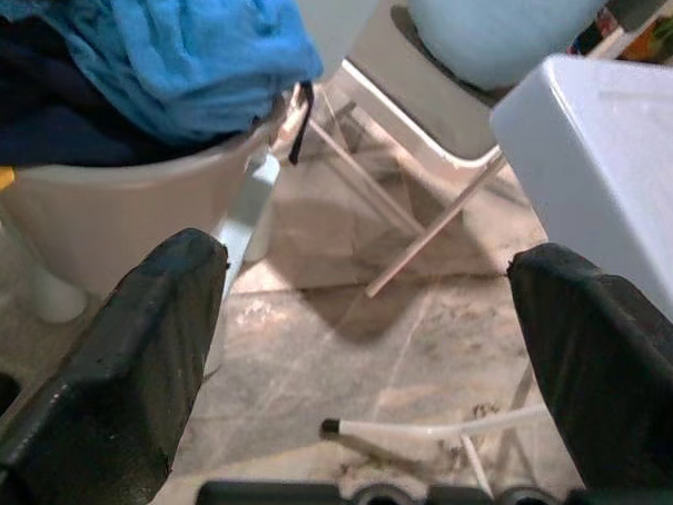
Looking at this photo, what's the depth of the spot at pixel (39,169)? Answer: Estimated at 11.7 inches.
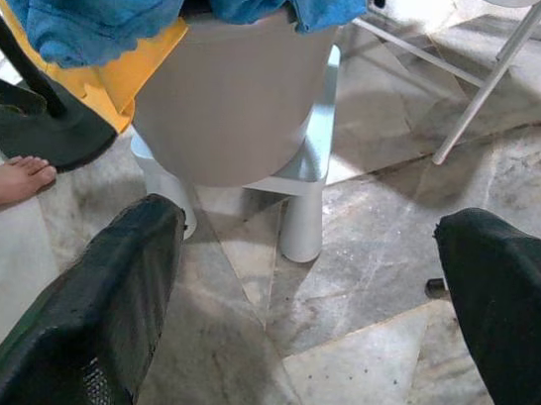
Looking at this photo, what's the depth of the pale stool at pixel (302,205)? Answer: Estimated at 25.8 inches.
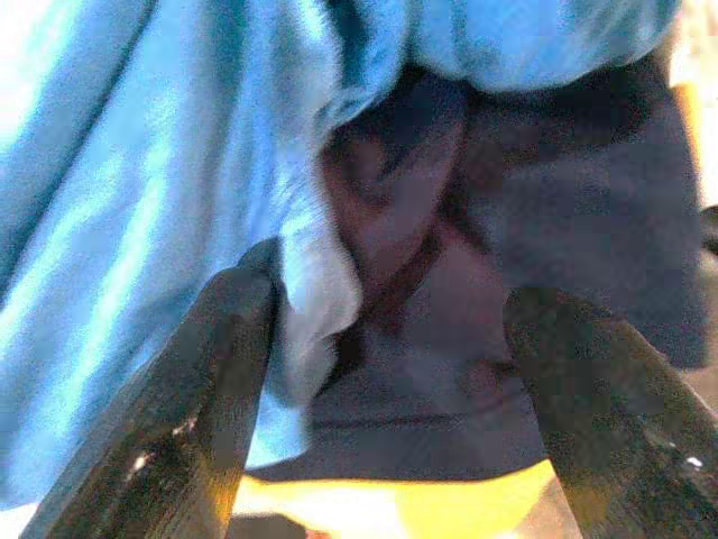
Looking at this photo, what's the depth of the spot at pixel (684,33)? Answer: Estimated at 5.0 inches.
